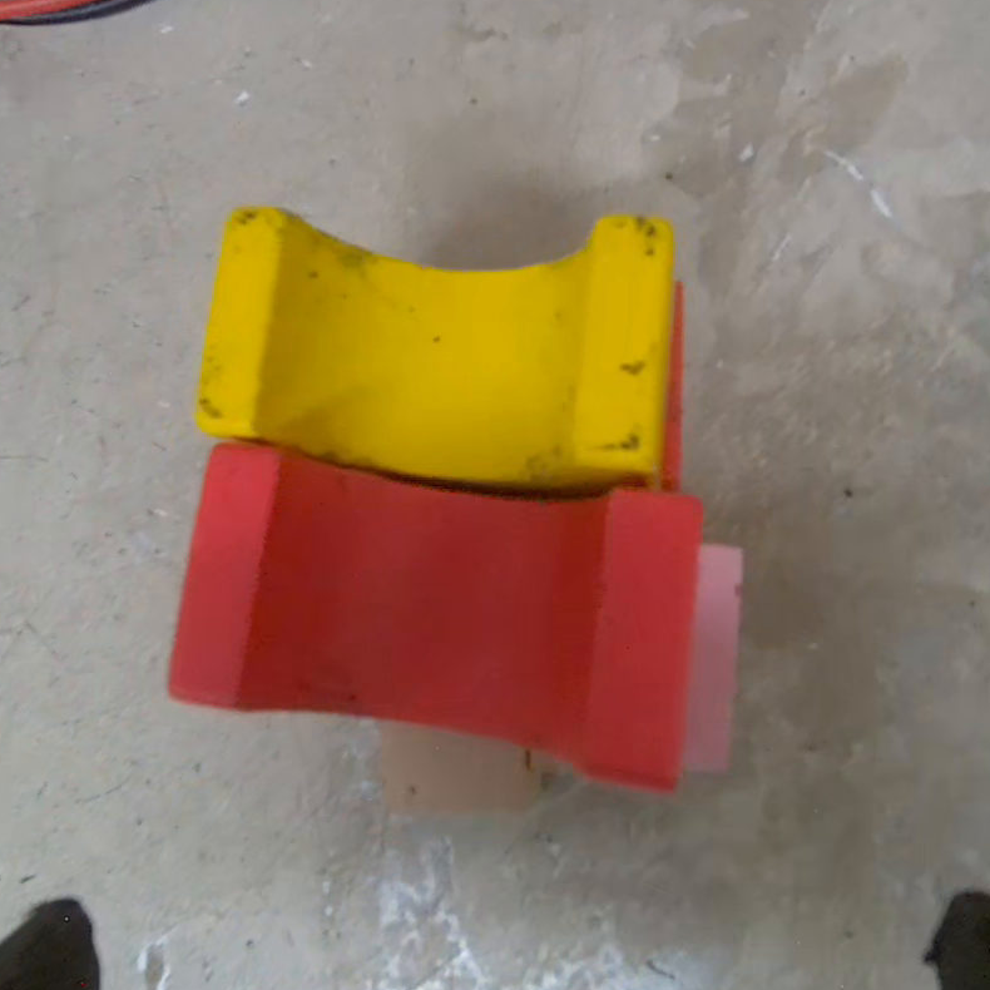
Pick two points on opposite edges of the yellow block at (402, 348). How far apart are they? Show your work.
Actual size ≈ 5.8 cm
Opposite edges: (206, 344), (669, 354)
Size in the image = √((669 − 206)² + (354 − 344)²) = 463 px
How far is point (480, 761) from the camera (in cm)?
13.6
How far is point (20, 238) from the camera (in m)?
0.190
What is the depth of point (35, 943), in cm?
8.4
